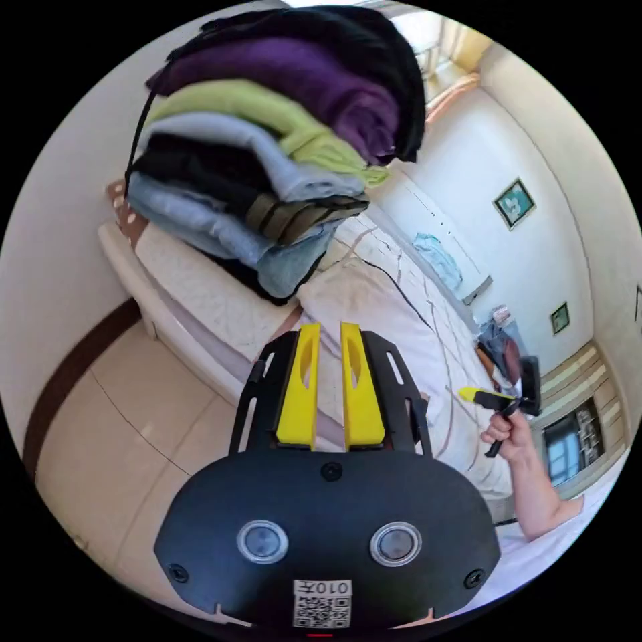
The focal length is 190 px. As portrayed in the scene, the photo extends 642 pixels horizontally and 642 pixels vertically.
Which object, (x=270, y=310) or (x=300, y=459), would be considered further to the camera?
(x=270, y=310)

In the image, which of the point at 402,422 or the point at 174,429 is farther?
the point at 174,429

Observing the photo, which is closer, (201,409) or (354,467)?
(354,467)

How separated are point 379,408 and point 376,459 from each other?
1.02 inches

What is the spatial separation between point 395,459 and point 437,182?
2.393 meters

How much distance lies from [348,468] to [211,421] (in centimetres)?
72.8

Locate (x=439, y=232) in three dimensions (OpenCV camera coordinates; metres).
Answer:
(1.279, -1.065, 1.681)

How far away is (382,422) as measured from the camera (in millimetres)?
66

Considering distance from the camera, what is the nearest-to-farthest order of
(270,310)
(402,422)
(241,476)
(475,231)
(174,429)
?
(241,476), (402,422), (270,310), (174,429), (475,231)

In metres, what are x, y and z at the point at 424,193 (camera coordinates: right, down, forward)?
(1.075, -1.438, 1.515)

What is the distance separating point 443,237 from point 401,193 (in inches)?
26.11

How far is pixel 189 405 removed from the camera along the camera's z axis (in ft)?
1.785

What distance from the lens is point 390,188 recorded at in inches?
62.90

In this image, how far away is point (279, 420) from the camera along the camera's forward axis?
6.8 centimetres

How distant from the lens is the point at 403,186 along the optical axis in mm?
1548

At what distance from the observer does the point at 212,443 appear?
0.528m

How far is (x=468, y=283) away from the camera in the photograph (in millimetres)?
1845

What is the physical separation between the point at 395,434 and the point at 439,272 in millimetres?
1956

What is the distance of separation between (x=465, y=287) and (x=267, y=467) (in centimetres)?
260.5

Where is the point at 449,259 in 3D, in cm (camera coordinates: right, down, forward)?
(132.6, -72.4, 162.9)

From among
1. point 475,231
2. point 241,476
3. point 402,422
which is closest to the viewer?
point 241,476

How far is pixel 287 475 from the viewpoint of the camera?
4.5 centimetres

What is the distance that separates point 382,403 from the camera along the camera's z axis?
74 millimetres
